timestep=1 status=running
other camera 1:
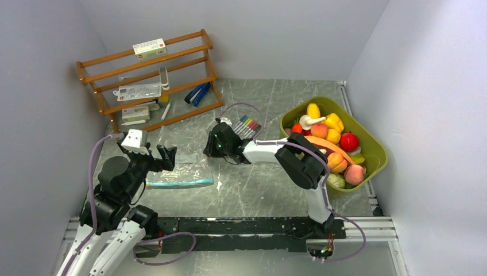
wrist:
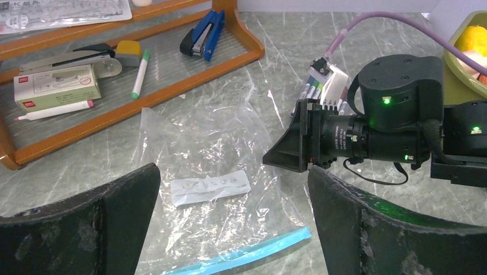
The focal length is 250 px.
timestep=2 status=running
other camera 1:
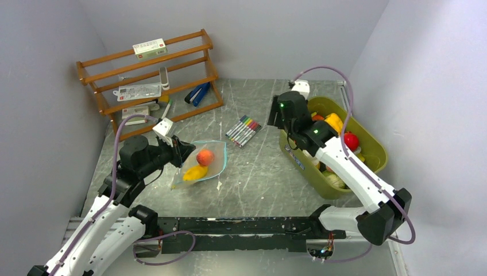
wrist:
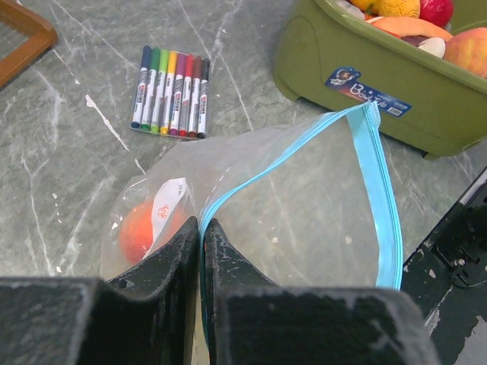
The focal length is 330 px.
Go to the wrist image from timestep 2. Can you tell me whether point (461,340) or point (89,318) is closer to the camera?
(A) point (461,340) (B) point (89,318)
B
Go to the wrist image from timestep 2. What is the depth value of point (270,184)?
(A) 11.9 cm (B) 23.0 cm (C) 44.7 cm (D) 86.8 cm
C
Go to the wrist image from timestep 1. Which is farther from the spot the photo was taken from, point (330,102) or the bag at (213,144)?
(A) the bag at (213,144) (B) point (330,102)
A
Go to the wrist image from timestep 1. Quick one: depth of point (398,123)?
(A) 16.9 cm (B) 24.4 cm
B
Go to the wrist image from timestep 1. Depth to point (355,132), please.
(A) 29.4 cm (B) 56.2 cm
A
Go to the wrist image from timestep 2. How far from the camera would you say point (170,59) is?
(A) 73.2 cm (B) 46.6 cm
B
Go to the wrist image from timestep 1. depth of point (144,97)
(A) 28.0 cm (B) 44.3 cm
B
